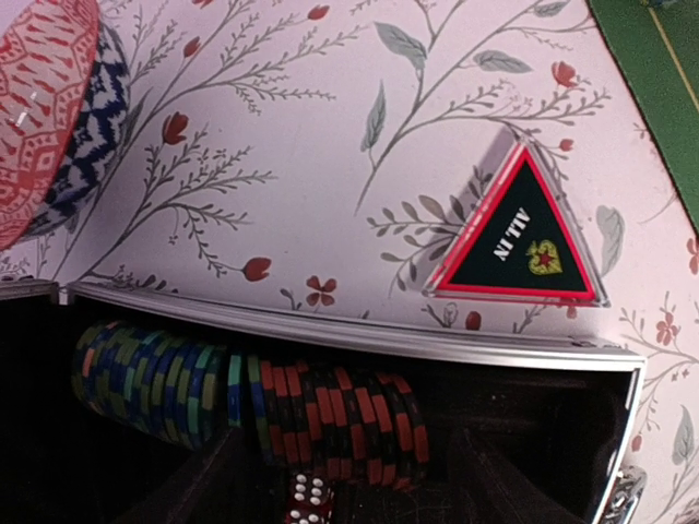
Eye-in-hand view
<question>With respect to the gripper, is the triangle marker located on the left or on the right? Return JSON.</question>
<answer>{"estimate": "right"}</answer>
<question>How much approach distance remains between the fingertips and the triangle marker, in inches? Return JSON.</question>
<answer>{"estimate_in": 1.8}</answer>
